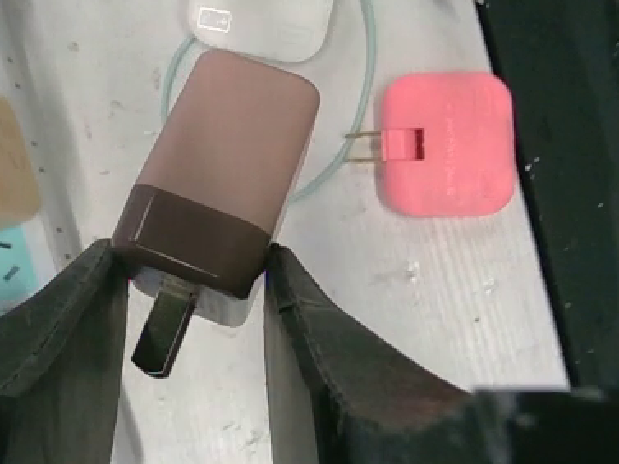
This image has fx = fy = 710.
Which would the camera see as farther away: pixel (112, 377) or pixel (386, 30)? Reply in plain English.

Ranking pixel (112, 377) and pixel (386, 30) by depth, the farther comes out as pixel (386, 30).

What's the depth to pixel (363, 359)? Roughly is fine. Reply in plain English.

The distance between the lens and pixel (363, 359) is 88 millimetres.

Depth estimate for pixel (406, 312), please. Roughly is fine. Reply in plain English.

In this image, the depth of pixel (406, 312) is roughly 340 millimetres.

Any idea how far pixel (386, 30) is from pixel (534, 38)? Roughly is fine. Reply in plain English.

Measured point to point, pixel (386, 30) and pixel (534, 38) are 69 millimetres apart.

